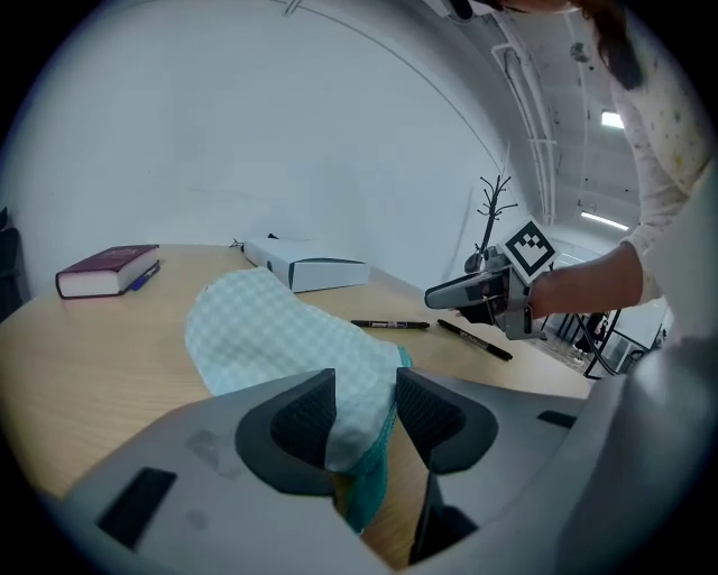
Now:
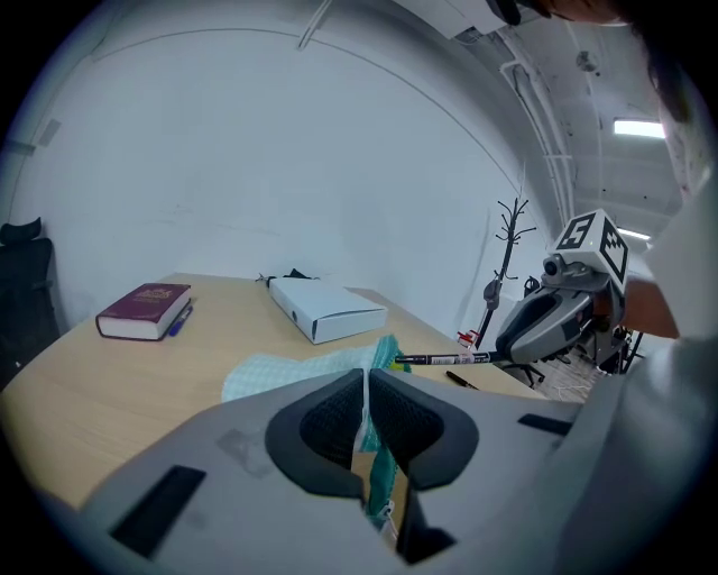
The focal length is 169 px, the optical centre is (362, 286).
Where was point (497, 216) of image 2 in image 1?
[479, 191]
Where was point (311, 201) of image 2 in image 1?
[289, 163]
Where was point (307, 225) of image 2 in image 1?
[285, 187]
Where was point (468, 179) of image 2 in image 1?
[451, 151]
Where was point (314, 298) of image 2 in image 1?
[292, 250]
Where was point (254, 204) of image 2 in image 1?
[228, 166]
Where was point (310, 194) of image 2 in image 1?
[288, 156]
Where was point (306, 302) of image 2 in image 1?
[283, 252]
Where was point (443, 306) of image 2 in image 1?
[425, 277]
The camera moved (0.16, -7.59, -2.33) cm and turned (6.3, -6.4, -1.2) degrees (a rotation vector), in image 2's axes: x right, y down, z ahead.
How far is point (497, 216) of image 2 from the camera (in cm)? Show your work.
Same point in image 1: (479, 191)
Lens distortion: too large to triangulate
Estimated depth: about 132.5 cm
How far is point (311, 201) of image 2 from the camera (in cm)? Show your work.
Same point in image 1: (289, 163)
Lens distortion: too large to triangulate
Estimated depth: about 70.2 cm
